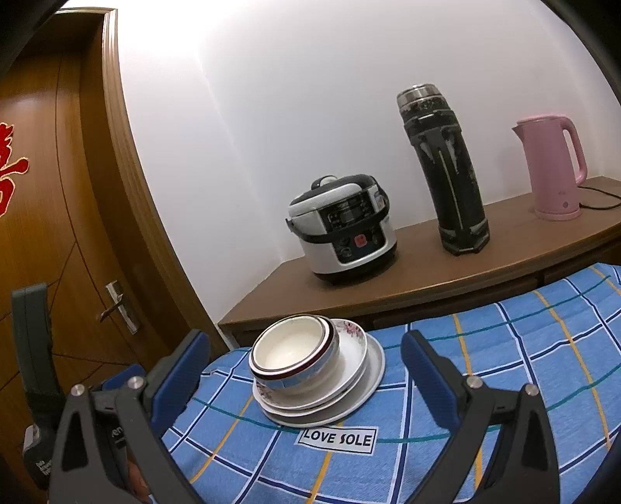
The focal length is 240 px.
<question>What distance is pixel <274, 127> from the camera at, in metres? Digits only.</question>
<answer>0.712</answer>
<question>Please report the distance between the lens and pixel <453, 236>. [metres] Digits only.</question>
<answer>0.381</answer>
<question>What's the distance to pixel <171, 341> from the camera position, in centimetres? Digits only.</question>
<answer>56.8</answer>
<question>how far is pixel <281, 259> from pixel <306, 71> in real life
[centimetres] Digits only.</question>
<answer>69.8</answer>
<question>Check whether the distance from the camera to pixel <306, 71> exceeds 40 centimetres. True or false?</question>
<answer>True</answer>
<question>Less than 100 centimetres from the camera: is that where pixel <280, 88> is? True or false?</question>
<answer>True</answer>
